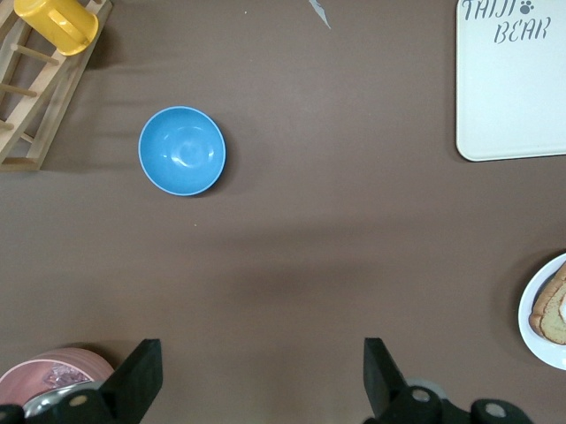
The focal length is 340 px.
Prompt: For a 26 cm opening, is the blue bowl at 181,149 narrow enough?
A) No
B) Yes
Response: B) Yes

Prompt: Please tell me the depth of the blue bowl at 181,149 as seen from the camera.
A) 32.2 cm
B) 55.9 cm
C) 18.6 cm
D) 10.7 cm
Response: B) 55.9 cm

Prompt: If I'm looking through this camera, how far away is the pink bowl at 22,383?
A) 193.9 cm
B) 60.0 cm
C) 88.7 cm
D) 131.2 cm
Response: B) 60.0 cm

